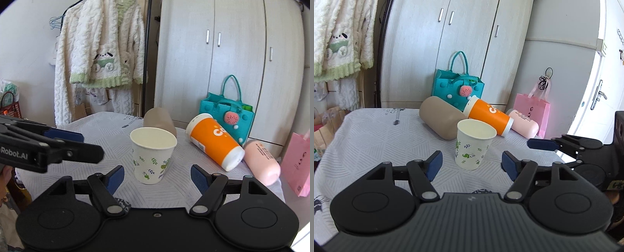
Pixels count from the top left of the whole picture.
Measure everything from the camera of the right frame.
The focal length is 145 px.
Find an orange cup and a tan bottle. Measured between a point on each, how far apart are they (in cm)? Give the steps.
Orange cup: at (489, 118), depth ~ 39.0 cm
Tan bottle: at (440, 117), depth ~ 31.2 cm
Gap in the image plane ~ 11.7 cm
Depth gap = 39.0 - 31.2 = 7.8 cm
Straight-line distance = sqrt(gap in the image plane**2 + depth gap**2) = sqrt(11.7**2 + 7.8**2) = 14.1 cm
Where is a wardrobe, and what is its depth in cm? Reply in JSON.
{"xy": [469, 48], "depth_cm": 90.7}
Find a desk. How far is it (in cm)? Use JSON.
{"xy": [377, 140], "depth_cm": 26.6}
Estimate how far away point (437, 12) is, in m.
0.697
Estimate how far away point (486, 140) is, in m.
0.233
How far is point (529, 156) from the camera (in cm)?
34.9
